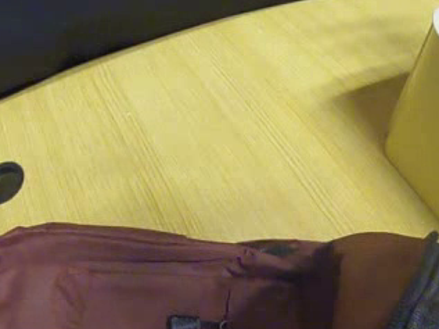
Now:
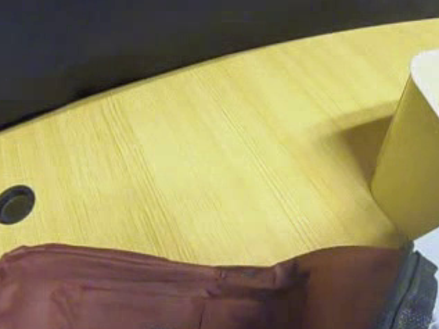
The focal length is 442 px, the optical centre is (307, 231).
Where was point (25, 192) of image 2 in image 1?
[13, 169]
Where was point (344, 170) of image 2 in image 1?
[355, 132]
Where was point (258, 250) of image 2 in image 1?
[270, 219]
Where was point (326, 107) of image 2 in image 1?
[332, 68]
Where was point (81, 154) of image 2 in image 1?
[72, 126]
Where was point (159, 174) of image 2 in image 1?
[159, 142]
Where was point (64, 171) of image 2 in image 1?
[54, 145]
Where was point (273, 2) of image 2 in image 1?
out of view
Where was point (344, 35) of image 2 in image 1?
out of view
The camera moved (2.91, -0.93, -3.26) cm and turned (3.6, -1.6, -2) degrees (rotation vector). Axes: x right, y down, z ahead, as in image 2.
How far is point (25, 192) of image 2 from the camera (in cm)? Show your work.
In image 1: (13, 169)
Lens distortion: too large to triangulate
Depth: about 46.7 cm
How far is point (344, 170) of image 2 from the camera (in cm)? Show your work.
In image 1: (355, 132)
Lens distortion: too large to triangulate
Depth: about 54.0 cm
